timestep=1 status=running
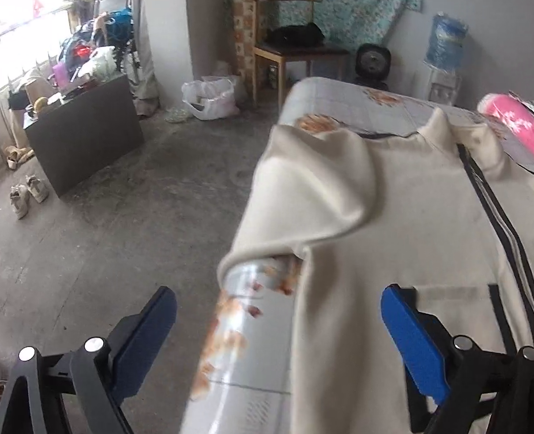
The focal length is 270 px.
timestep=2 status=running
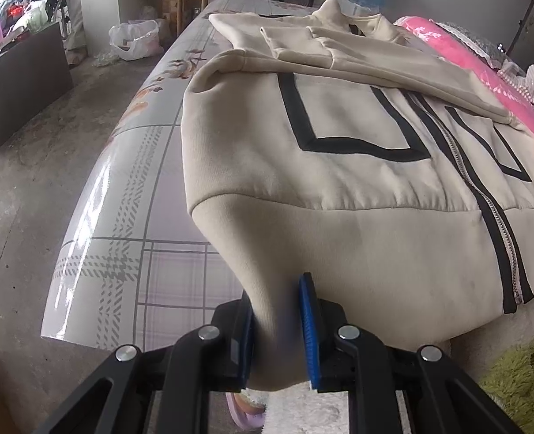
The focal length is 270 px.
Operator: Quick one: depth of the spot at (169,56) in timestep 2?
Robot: about 26.7 cm
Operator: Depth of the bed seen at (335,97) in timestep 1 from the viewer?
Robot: about 48.5 cm
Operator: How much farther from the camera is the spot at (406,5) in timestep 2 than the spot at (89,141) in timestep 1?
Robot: 32.3 cm
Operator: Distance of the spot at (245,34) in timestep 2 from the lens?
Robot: about 28.8 cm
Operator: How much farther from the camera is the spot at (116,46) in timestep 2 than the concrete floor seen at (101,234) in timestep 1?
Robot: 24.6 cm
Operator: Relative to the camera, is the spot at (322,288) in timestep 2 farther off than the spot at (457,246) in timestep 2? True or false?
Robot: false
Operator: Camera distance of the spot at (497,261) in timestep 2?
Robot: about 14.8 cm
